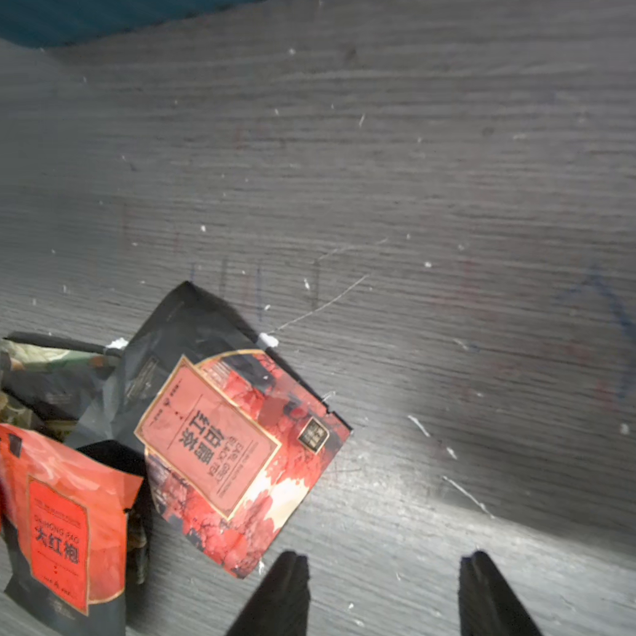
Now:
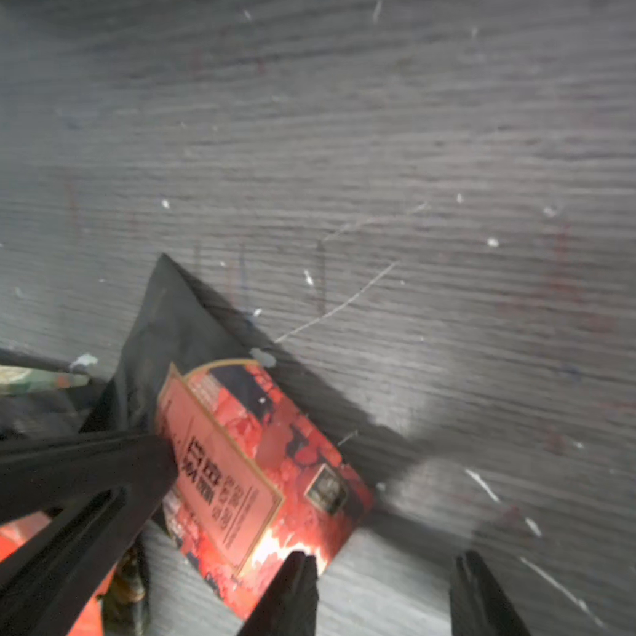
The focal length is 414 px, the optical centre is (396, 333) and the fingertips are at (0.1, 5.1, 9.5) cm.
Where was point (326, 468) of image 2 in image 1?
[314, 419]
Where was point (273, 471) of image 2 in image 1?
[272, 426]
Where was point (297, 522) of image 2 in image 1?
[288, 461]
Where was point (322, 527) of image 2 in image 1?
[307, 462]
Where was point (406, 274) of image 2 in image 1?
[373, 282]
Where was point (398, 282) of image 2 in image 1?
[368, 288]
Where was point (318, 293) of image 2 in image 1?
[313, 294]
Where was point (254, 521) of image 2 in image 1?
[251, 467]
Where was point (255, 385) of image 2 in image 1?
[261, 367]
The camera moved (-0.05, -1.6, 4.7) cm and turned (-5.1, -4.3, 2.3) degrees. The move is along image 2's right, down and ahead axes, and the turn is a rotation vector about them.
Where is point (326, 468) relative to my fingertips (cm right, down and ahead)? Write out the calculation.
Same point in image 1: (314, 419)
Lens distortion: small
Corrected for the turn = (314, 419) rotated by (5.1, 4.3, -2.3) degrees = (350, 383)
Disparity in y = 383 - 468 = -85 px
Pixels from centre = 383 - 333 = 50 px
Depth = (focal length * move down - pixels from centre * move ahead) / disparity = (414 * (-1.6) - 50 * 4.7) / (-85) = (-662.4 - 235) / (-85) = -897.4 / (-85) = 10.6 cm
Right of the camera ~ -1.8 cm
Down from the camera ~ 3.2 cm
Offset = (right, down, depth) - fingertips = (-1.8, 3.2, 10.6) - (0.1, 5.1, 9.5) = (-1.9, -1.9, 1.1) cm
Would the fingertips close on that exact spot? no
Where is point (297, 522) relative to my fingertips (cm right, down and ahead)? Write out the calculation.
Same point in image 1: (288, 461)
Lens distortion: small
Corrected for the turn = (288, 461) rotated by (5.1, 4.3, -2.3) degrees = (327, 423)
Disparity in y = 423 - 522 = -99 px
Pixels from centre = 423 - 333 = 90 px
Depth = (focal length * move down - pixels from centre * move ahead) / disparity = (414 * (-1.6) - 90 * 4.7) / (-99) = (-662.4 - 423) / (-99) = -1085.4 / (-99) = 11.0 cm
Right of the camera ~ -2.6 cm
Down from the camera ~ 4.6 cm
Offset = (right, down, depth) - fingertips = (-2.6, 4.6, 11.0) - (0.1, 5.1, 9.5) = (-2.7, -0.5, 1.5) cm
Would the fingertips close on that exact spot? maybe
